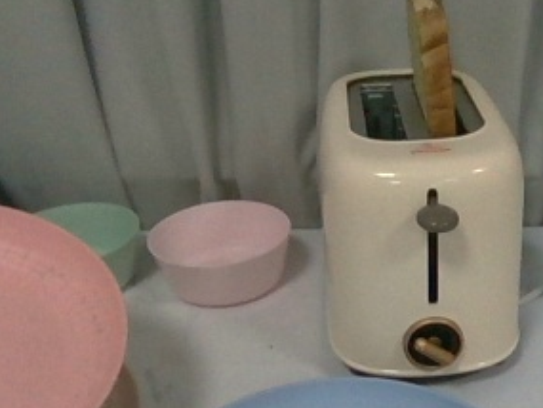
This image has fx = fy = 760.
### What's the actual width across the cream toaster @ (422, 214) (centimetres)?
12.4

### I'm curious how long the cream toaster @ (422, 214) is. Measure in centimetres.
18.8

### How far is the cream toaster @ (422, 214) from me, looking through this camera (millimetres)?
442

